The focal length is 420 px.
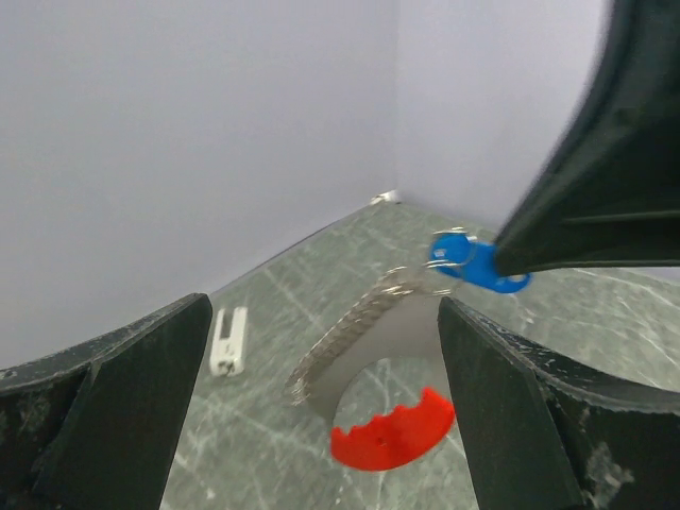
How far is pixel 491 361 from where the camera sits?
10.0 centimetres

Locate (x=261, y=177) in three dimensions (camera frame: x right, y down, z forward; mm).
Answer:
(-121, -126, 656)

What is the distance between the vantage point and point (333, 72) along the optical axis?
68.7 cm

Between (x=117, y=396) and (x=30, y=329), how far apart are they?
49.7 cm

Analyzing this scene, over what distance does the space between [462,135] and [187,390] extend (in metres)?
0.742

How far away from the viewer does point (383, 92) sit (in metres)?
0.794

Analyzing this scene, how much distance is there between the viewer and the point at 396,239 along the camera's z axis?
738 mm

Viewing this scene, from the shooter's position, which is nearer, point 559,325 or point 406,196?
point 559,325

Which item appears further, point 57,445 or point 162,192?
point 162,192

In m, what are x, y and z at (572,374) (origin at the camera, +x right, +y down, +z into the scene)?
(0.045, 0.023, 0.080)

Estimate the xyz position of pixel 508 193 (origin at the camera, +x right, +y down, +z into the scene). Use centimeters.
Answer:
(30.8, -11.7, 75.4)

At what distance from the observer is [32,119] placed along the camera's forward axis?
0.413m

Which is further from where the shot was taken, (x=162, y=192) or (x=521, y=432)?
(x=162, y=192)

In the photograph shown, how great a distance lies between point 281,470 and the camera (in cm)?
39.1

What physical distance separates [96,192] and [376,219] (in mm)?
485

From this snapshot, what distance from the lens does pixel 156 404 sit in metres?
0.110

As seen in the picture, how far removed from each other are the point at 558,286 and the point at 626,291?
0.089m

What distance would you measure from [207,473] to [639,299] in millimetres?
581

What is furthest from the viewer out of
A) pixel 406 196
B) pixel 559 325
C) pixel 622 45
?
pixel 406 196

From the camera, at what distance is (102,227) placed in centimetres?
50.0

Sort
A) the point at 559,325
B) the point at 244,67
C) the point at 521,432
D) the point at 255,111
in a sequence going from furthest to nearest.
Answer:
1. the point at 255,111
2. the point at 244,67
3. the point at 559,325
4. the point at 521,432

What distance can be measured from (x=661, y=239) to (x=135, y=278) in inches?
22.22

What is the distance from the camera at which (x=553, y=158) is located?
170 millimetres
